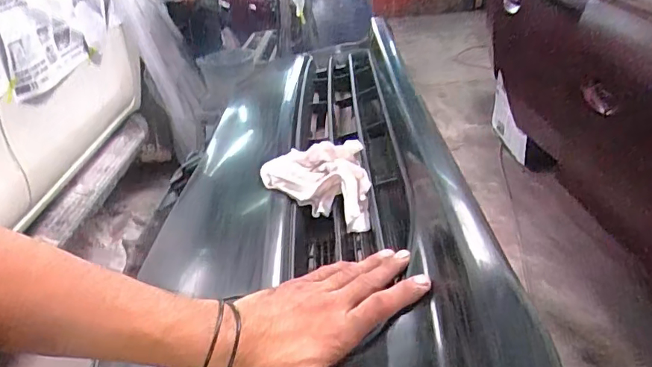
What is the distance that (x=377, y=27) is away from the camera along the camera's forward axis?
0.992 metres

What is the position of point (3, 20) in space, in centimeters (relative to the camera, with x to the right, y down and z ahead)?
(-79.0, -39.9, 121.6)

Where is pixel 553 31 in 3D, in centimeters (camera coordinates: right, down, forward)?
(66.7, -44.6, 145.9)

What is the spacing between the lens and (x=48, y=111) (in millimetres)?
1557

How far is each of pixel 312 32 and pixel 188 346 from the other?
229.7 cm

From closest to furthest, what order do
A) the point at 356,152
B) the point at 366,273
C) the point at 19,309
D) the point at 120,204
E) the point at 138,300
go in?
the point at 19,309, the point at 138,300, the point at 366,273, the point at 356,152, the point at 120,204

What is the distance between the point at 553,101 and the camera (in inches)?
68.01

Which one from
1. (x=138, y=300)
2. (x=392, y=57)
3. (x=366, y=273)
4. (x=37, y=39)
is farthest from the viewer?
(x=37, y=39)

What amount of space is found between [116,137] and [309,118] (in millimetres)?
1314

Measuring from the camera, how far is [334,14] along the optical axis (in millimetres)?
2264

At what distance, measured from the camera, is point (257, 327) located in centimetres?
38.2

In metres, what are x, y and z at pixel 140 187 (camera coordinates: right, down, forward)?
(-0.871, 0.019, 2.334)

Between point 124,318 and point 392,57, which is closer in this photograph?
point 124,318

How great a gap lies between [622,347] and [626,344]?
0.044 ft

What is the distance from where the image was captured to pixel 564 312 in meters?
1.532

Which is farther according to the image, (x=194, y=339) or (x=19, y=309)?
(x=194, y=339)

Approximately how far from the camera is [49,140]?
1610 millimetres

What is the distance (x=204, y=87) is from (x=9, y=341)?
6.718 feet

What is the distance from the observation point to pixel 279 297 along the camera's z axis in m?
0.410

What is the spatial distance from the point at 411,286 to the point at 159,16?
6.466ft

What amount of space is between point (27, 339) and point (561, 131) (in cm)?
182.6

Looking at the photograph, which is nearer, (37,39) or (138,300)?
(138,300)

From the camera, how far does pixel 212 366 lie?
358mm
